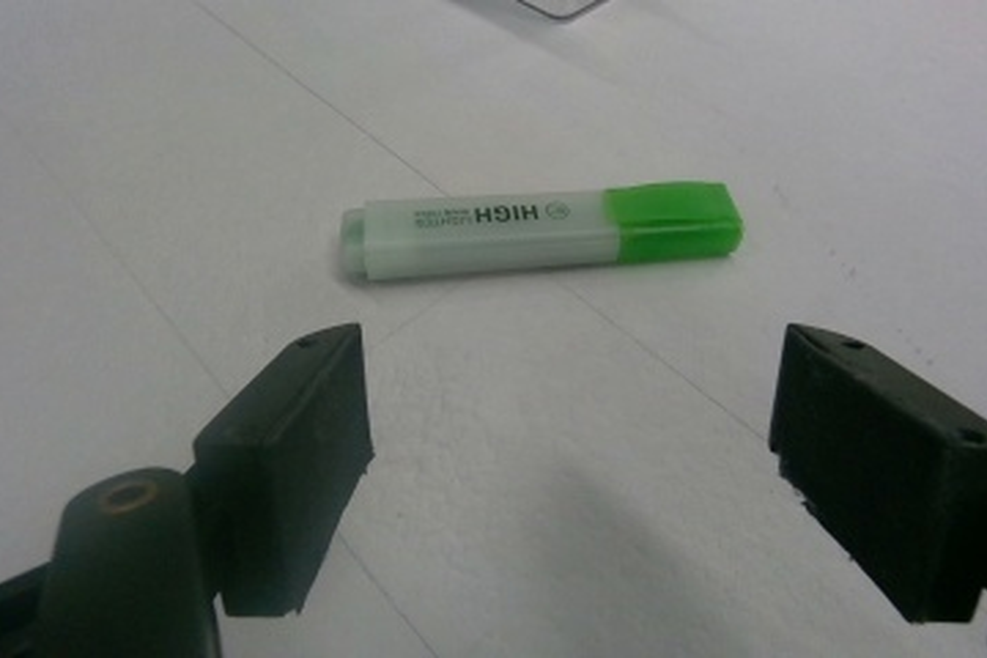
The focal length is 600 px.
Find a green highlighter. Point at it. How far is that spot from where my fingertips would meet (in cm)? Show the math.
Where the fingertips would meet: pixel (564, 363), depth ≈ 11.2 cm
Green highlighter: pixel (653, 223), depth ≈ 18.0 cm
Ahead = object depth - fingertip depth = 18.0 - 11.2 = 6.8 cm
Right of the fingertips ≈ 3.2 cm
Down from the fingertips ≈ -3.8 cm
Total distance = sqrt(ahead^2 + right^2 + down^2) = sqrt(6.8^2 + 3.2^2 + (-3.8)^2) = 8.4 cm
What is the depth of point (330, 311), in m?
0.175
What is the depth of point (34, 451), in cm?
14.8
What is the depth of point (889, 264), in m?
0.193
